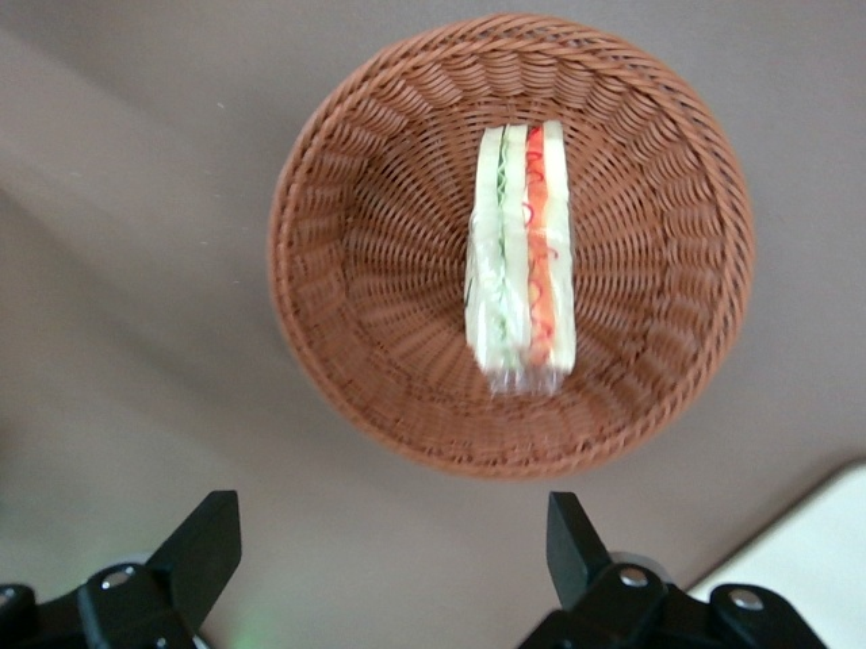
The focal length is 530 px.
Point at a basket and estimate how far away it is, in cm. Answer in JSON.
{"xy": [376, 179], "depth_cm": 35.1}
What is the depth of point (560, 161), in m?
0.29
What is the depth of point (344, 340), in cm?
38.3
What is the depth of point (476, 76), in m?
0.30
